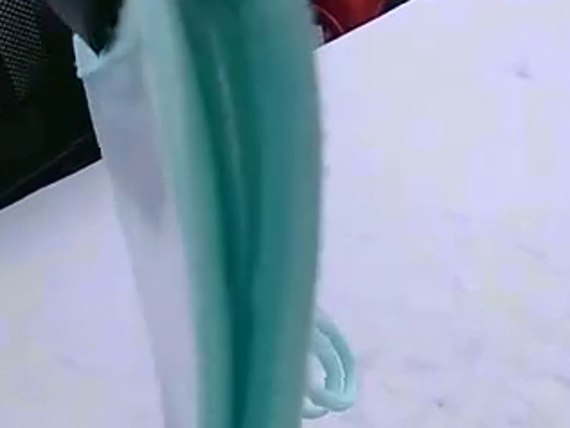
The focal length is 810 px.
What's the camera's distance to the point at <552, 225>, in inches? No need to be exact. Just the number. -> 16
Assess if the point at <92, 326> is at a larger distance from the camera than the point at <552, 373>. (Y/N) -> Y
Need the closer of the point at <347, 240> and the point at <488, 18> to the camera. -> point at <347, 240>
